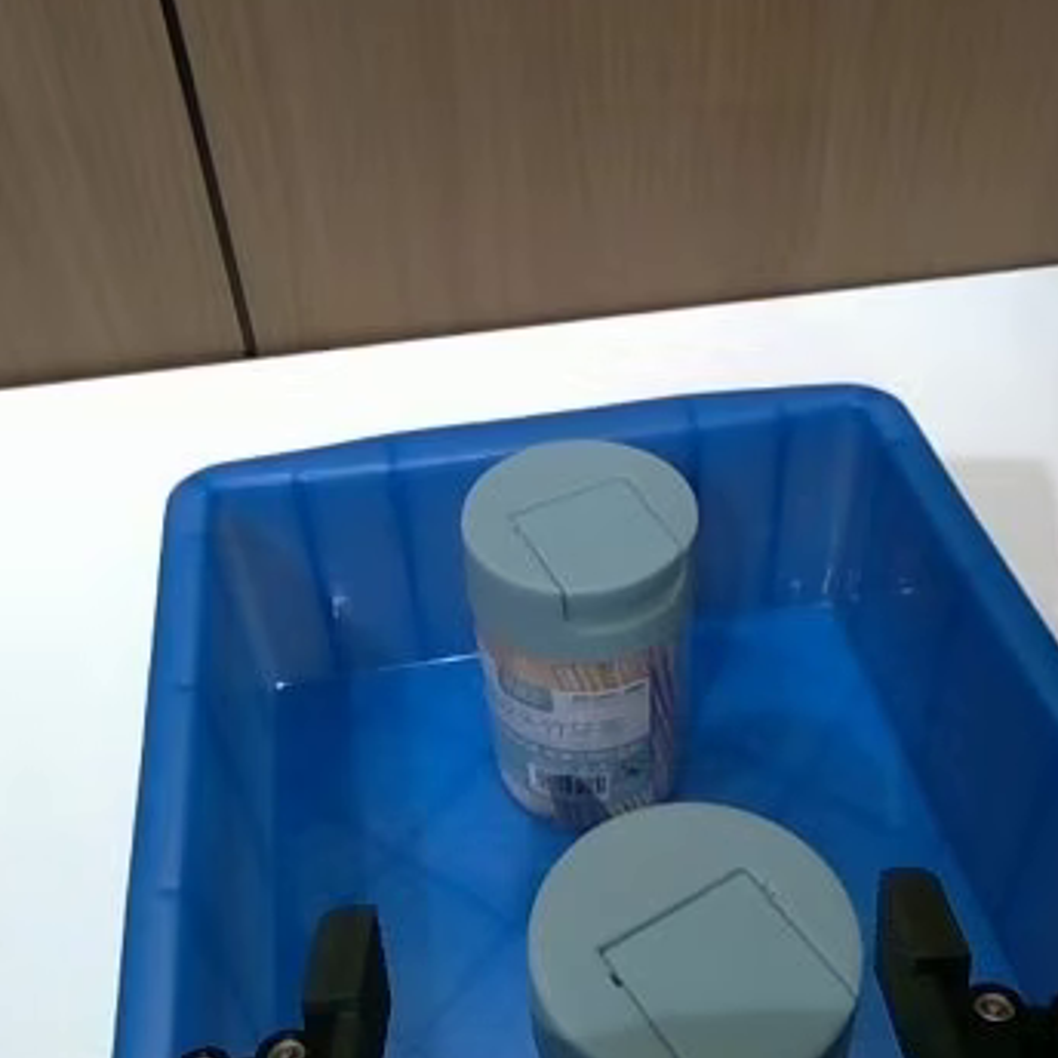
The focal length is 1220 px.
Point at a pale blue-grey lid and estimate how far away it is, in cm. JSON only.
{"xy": [693, 939], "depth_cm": 17.2}
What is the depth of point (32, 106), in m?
0.383
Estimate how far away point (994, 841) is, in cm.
25.5
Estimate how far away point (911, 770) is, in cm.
29.6
